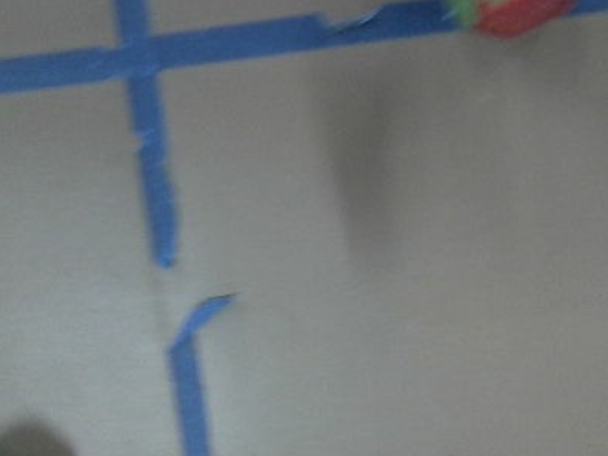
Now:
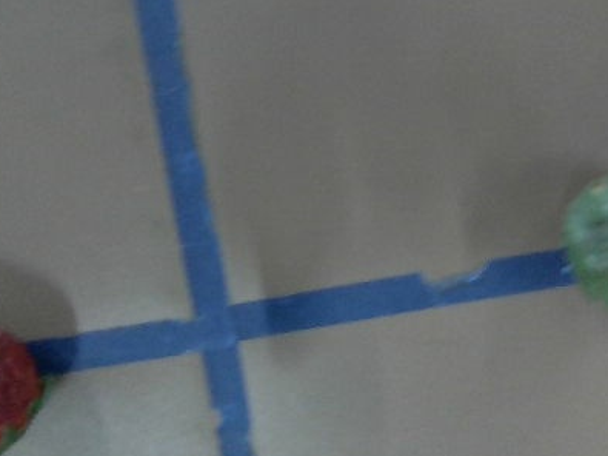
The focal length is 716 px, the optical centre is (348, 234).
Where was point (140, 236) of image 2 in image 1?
out of view
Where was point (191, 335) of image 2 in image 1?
[116, 62]
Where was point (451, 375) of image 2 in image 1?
[346, 110]
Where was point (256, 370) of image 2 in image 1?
[173, 98]
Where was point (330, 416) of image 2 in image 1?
[238, 144]
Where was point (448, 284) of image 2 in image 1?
[345, 24]
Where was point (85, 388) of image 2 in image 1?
[20, 109]
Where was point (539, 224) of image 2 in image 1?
out of view
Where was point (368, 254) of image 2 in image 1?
out of view
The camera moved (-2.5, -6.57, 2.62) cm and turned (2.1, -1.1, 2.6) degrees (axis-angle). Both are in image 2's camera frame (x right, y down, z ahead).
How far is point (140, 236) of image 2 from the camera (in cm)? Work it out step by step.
Match in image 1: out of view, so can't triangulate
Estimated depth: about 18.0 cm
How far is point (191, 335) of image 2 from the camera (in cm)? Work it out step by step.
Match in image 1: (116, 62)
Lens distortion: small
With the camera's turn undone = (116, 62) rotated by (-2.1, 1.1, -2.6) degrees = (126, 101)
Disparity in y = 101 - 335 = -234 px
Pixels from centre = 101 - 234 = -133 px
Depth = (focal length * move down - pixels from centre * move ahead) / disparity = (716 * (-6.57) - (-133) * 2.62) / (-234) = (-4704.12 - (-348.46)) / (-234) = -4355.66 / (-234) = 18.6 cm
